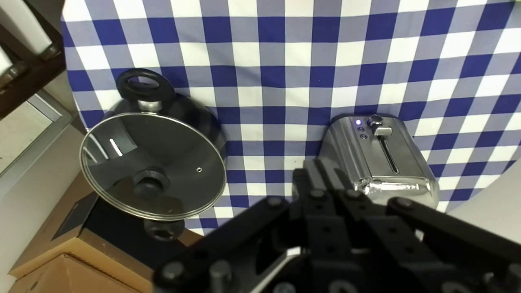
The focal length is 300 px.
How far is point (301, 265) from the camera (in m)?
0.092
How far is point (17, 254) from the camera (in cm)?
107.0
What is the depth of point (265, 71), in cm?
52.7
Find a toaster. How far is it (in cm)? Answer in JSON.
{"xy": [369, 149], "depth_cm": 49.2}
